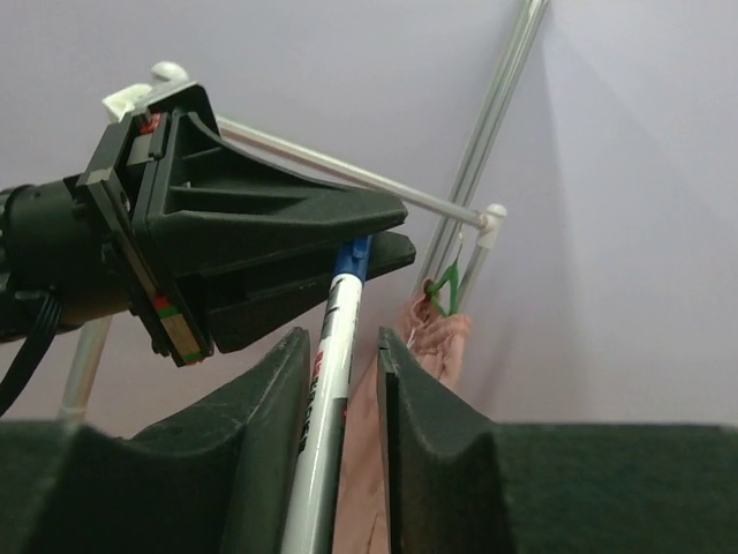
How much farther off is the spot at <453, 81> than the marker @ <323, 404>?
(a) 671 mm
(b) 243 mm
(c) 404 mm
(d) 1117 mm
(a) 671 mm
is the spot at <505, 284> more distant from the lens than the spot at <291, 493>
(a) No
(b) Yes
(b) Yes
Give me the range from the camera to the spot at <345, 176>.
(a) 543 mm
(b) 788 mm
(a) 543 mm
